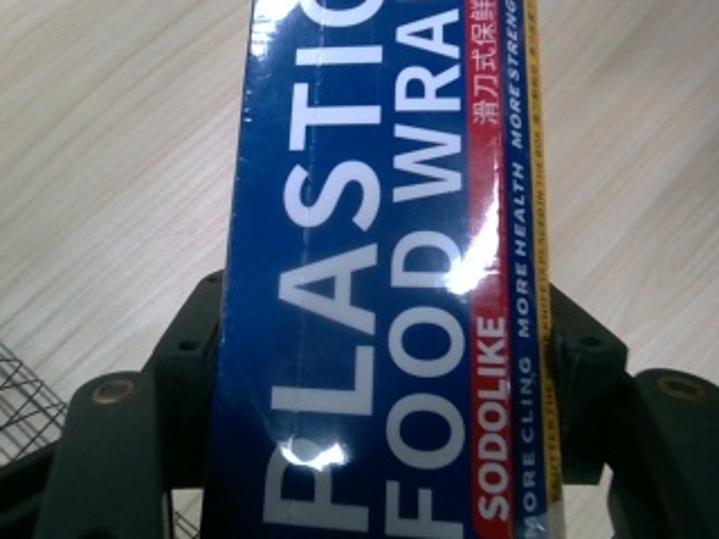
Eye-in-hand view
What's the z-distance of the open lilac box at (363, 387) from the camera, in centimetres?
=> I don't see any open lilac box in this image.
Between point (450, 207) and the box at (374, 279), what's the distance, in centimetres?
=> 1.6 cm
